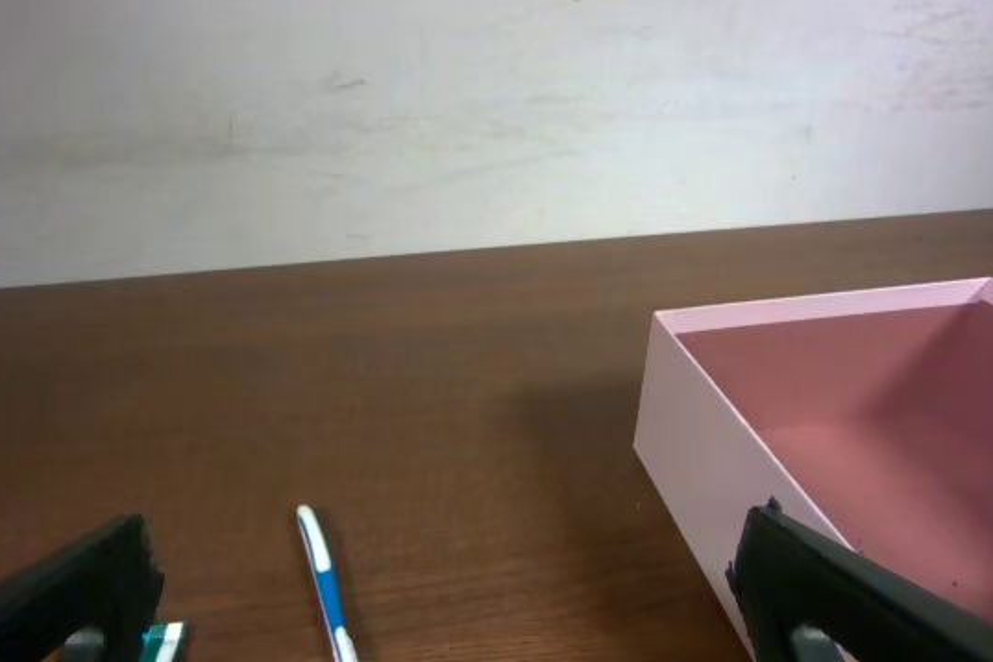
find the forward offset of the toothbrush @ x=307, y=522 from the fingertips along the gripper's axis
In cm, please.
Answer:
16 centimetres.
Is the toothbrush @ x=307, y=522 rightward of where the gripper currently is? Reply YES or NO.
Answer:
NO.
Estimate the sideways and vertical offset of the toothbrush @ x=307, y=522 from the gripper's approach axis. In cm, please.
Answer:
Left: 7 centimetres / down: 15 centimetres.
